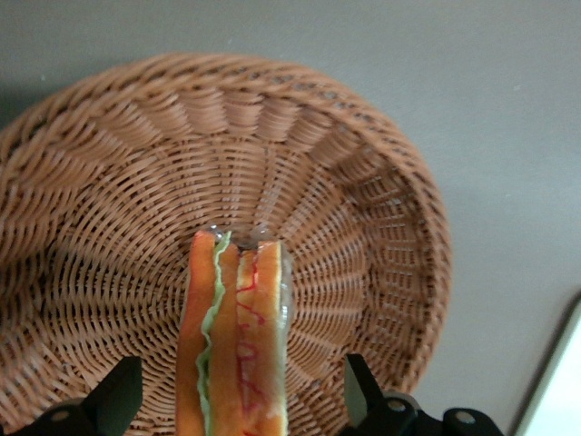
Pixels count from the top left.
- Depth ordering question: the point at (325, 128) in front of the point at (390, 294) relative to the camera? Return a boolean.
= true
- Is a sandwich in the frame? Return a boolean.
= true
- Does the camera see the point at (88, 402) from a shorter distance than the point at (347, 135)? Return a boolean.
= true
